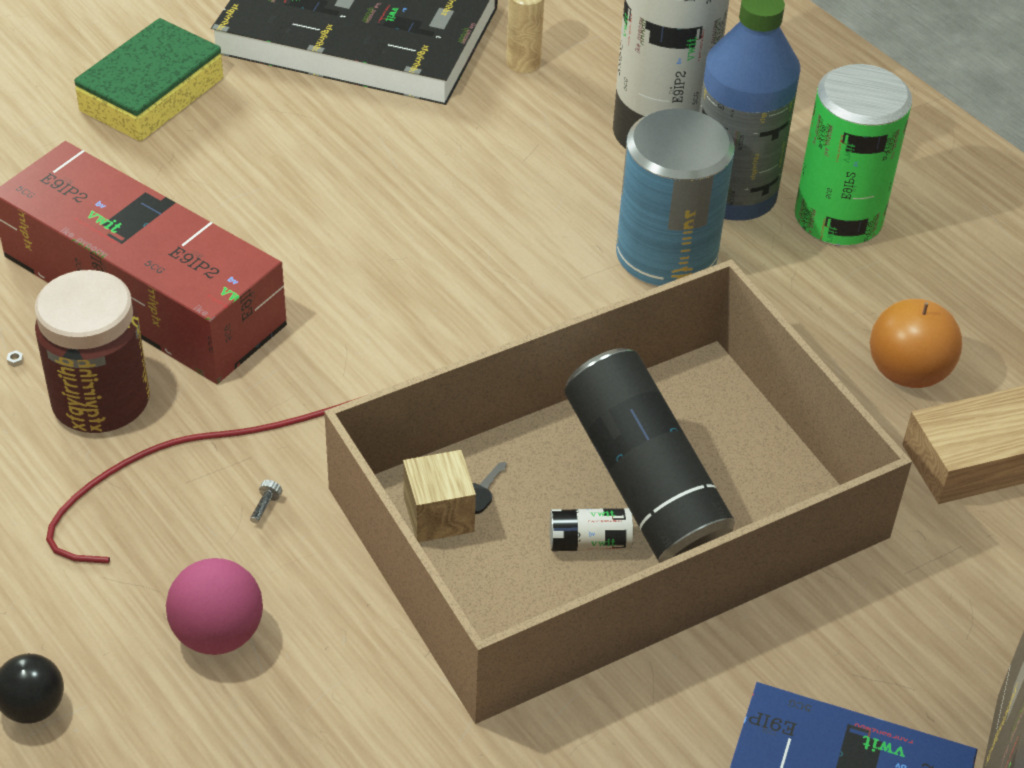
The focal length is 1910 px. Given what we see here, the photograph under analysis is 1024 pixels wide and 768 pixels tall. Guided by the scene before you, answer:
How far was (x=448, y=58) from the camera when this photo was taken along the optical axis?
1.497 metres

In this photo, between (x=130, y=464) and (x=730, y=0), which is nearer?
(x=130, y=464)

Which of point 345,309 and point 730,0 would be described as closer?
point 345,309

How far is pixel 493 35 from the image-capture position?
1.560 metres

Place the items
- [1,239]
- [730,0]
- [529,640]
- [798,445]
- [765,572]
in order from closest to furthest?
[529,640] < [765,572] < [798,445] < [1,239] < [730,0]

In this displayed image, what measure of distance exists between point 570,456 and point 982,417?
10.63 inches

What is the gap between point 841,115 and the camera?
1.317 metres

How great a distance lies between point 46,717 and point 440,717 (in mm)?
226

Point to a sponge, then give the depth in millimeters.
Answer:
(149, 79), 1456 millimeters

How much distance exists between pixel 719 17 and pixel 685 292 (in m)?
0.233

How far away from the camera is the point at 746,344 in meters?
1.291

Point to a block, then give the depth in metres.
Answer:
(439, 496), 1.172 metres

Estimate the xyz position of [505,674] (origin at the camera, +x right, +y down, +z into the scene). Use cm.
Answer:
(-0.4, 16.6, 109.1)

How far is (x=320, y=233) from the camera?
1392mm

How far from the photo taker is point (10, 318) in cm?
132.3

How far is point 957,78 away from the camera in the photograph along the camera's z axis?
2.607 m

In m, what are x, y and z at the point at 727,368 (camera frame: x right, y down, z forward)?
(0.148, -0.011, 1.310)

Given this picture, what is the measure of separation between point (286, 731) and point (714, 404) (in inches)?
14.70

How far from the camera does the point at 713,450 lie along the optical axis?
4.129ft
